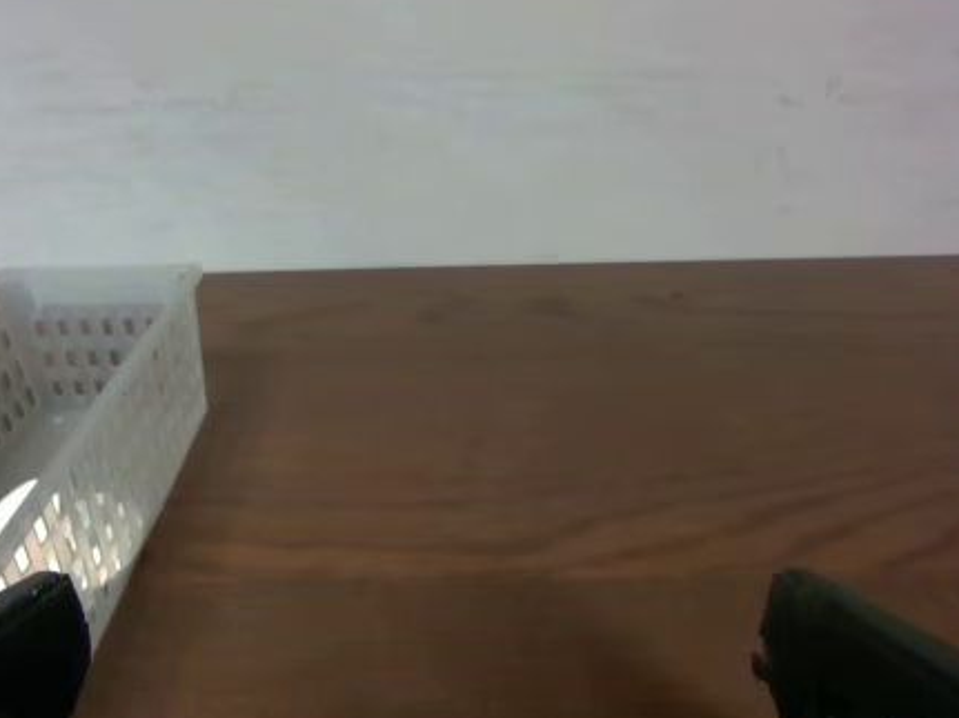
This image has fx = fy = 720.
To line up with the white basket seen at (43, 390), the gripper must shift left.
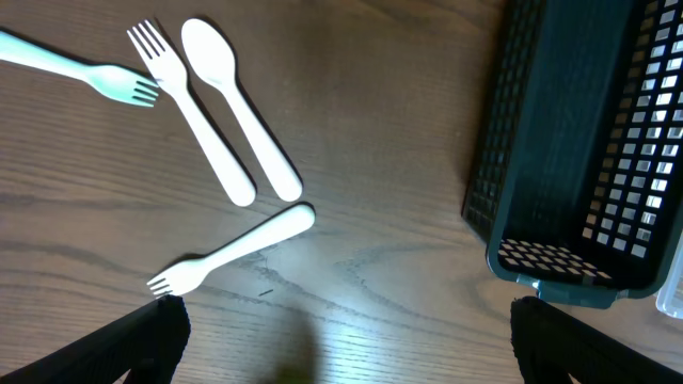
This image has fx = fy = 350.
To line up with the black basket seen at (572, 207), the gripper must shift right.
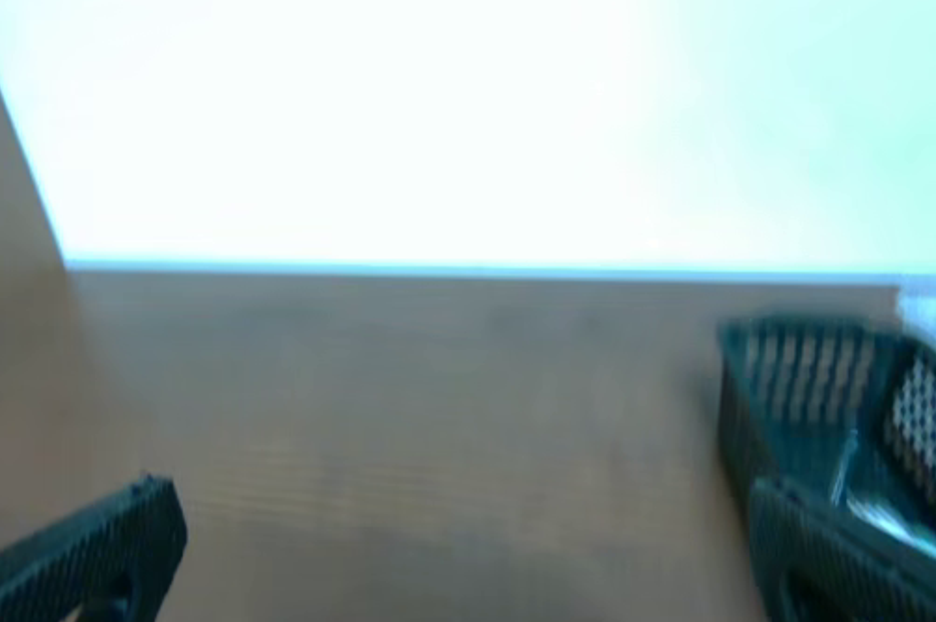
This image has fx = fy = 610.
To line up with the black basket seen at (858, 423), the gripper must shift right.
